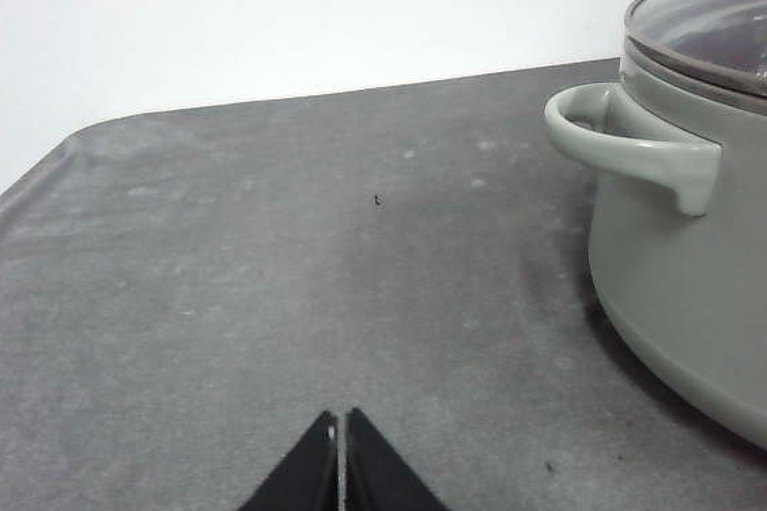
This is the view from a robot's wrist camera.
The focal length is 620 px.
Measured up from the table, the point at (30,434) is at 0 centimeters.
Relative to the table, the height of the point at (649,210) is 9 centimeters.
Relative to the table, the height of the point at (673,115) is 13 centimeters.
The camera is 21 centimeters above the table.
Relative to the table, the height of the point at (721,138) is 13 centimeters.
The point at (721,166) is 12 centimeters above the table.
